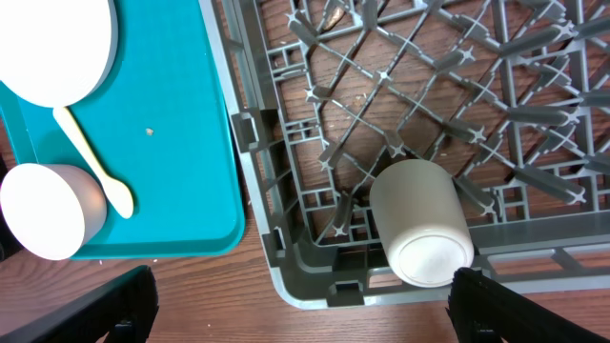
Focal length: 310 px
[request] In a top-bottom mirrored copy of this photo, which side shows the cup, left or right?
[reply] Right.
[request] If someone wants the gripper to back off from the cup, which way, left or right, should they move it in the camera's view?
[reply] Left.
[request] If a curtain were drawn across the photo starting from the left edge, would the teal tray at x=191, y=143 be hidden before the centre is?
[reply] Yes.
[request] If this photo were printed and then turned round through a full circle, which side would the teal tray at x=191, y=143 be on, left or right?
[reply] Left.
